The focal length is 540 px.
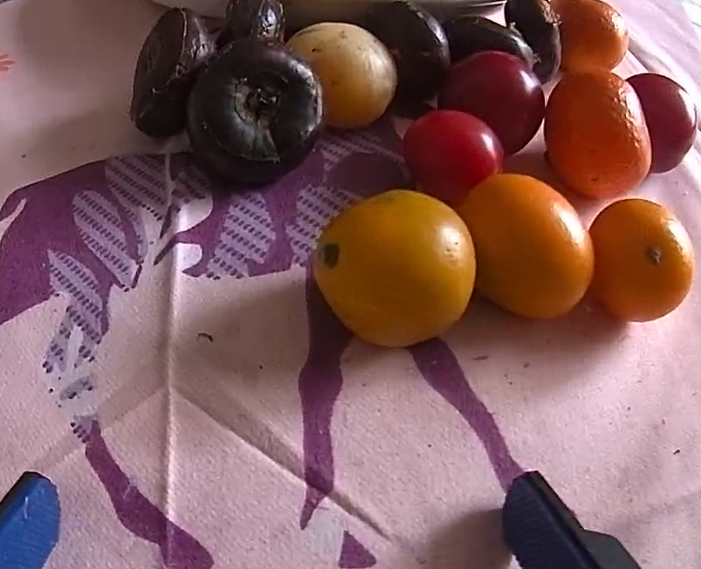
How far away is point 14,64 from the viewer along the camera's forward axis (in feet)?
0.67

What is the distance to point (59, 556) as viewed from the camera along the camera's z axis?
9.2cm

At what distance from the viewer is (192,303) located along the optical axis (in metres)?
0.14

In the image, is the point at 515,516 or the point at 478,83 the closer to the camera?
the point at 515,516

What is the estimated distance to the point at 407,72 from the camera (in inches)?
7.20

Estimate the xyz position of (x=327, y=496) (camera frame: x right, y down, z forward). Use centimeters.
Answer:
(-0.4, 4.6, 11.0)

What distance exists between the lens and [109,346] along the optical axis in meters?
0.13

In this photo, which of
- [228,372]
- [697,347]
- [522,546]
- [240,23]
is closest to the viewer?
[522,546]

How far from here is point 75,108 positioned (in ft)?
0.60

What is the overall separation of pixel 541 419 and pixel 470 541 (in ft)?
0.12

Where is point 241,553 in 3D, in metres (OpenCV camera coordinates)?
(-0.022, 0.056, 0.100)

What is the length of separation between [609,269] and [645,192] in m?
0.08

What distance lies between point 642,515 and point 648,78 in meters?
0.17

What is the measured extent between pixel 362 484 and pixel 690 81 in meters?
0.31

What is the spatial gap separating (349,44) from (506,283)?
9.6 centimetres

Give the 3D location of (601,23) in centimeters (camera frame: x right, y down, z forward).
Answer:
(12.5, -12.7, 21.9)

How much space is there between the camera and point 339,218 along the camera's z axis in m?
0.12

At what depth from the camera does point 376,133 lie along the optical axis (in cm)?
18.9

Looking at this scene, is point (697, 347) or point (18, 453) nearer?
point (18, 453)

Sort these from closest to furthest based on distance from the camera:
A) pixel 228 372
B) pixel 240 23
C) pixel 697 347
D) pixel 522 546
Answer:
pixel 522 546 → pixel 228 372 → pixel 697 347 → pixel 240 23

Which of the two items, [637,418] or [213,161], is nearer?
[637,418]

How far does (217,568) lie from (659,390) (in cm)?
12.6

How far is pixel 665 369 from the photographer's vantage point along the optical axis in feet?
0.46
